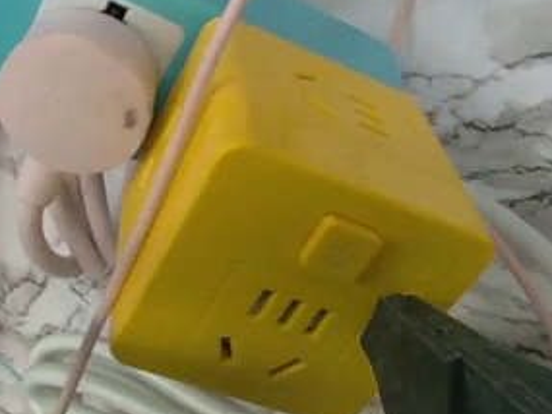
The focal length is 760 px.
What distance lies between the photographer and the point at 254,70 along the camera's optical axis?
153 mm

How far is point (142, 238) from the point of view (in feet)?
0.484

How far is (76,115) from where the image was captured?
0.168m

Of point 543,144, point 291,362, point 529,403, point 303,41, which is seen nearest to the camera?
point 529,403

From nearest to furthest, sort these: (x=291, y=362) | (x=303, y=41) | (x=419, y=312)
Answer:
1. (x=419, y=312)
2. (x=291, y=362)
3. (x=303, y=41)

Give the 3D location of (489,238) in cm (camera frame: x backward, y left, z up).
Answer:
(-13.9, -3.7, -0.6)

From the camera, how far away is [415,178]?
0.144m

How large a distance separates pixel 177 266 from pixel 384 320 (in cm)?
4.0

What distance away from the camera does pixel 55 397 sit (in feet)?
0.822

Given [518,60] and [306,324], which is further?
[518,60]

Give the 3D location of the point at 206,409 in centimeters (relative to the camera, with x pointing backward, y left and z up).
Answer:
(-21.6, 2.0, -5.8)

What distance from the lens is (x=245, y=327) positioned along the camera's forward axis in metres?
0.149

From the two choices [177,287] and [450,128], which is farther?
[450,128]

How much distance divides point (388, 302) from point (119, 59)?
3.02 inches

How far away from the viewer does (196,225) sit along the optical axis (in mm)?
135

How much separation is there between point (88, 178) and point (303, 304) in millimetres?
77

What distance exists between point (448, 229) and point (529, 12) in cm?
13.8

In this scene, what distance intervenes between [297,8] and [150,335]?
0.324ft

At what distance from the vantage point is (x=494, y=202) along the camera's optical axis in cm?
22.7

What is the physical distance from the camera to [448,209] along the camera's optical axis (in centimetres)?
14.0

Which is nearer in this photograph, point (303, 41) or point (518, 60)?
point (303, 41)

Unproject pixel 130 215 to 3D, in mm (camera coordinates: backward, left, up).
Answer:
(-166, 32, -2)
